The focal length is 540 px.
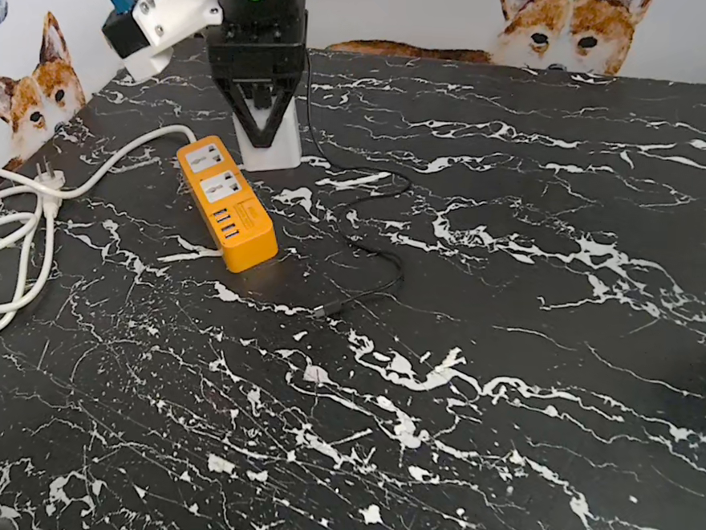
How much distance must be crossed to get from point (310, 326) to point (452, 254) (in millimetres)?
134

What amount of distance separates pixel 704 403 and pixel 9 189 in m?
0.648

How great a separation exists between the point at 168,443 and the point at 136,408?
40 millimetres

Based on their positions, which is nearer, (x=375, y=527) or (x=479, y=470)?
(x=375, y=527)

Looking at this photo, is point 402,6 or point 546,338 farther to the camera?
point 402,6

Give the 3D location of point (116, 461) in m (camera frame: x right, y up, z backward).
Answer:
(-0.170, -0.132, -0.362)

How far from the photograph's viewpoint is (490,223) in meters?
0.495

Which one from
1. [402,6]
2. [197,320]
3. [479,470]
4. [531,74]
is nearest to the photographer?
[479,470]

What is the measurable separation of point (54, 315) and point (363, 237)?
28.7cm

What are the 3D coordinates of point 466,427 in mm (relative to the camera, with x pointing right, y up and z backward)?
(69, -100, -379)

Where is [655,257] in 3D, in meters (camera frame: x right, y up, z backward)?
(0.221, 0.006, -0.467)

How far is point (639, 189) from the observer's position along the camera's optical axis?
1.691ft

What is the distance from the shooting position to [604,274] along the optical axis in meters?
0.458

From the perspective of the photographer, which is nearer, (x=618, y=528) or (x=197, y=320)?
(x=618, y=528)

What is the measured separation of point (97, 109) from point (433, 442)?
1.882 feet

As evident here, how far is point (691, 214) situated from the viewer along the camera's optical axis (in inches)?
19.43

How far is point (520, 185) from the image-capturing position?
52.5cm

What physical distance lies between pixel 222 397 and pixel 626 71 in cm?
56.0

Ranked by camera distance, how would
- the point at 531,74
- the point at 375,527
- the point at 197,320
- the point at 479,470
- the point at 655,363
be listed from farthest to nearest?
1. the point at 531,74
2. the point at 197,320
3. the point at 655,363
4. the point at 479,470
5. the point at 375,527

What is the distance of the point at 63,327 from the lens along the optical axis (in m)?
0.437

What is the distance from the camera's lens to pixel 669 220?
0.491m

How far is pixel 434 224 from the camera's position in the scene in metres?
0.498

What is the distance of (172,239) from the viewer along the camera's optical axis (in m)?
0.501
